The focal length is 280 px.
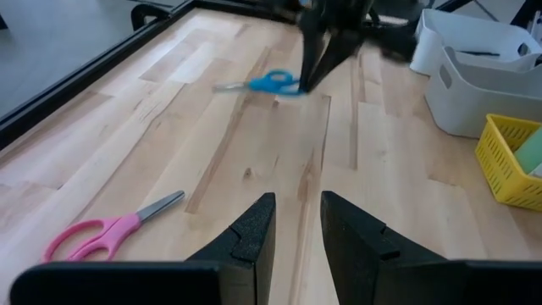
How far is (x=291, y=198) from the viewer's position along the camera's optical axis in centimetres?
30.2

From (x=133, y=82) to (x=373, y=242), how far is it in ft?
1.518

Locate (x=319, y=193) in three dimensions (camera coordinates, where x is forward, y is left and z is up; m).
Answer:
(0.310, -0.052, -0.043)

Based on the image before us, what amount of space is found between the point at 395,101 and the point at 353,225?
17.50 inches

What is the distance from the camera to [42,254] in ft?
0.771

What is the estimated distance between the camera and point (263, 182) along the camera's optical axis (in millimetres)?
315

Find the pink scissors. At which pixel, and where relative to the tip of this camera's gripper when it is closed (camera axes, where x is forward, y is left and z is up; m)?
[107,232], offset (0.138, 0.162, -0.051)

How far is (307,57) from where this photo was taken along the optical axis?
1.036 ft

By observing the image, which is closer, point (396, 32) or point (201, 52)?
point (396, 32)

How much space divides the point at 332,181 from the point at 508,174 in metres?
0.194

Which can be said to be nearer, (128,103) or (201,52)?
(128,103)

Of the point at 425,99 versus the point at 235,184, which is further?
the point at 425,99

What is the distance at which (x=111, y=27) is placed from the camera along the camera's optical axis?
102.92 inches

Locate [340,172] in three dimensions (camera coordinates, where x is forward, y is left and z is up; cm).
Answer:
(33.5, -8.1, -2.1)

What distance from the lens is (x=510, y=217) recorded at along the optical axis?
308 mm

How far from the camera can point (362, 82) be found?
49.9cm

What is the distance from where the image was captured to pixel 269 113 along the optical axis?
408 mm

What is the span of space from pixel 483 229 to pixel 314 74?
0.826 ft
